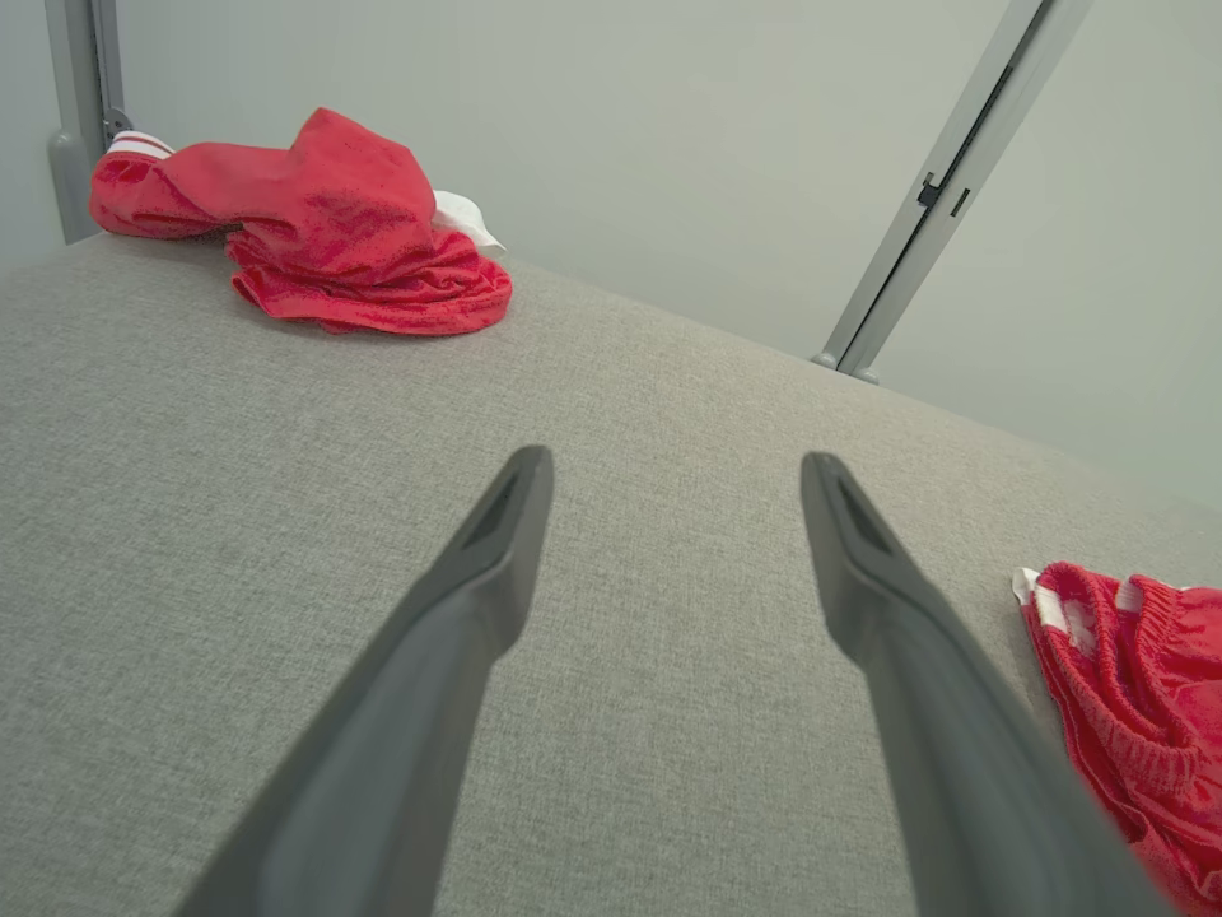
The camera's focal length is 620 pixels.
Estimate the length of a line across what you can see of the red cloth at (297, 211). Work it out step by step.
True size ~ 24.8 cm
Edge pixels: (139, 134), (503, 312)
Apparent size = sqrt((503 - 139)**2 + (312 - 134)**2) = 405 px
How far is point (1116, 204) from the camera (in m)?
0.739
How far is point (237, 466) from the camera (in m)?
0.242
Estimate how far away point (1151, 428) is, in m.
0.895
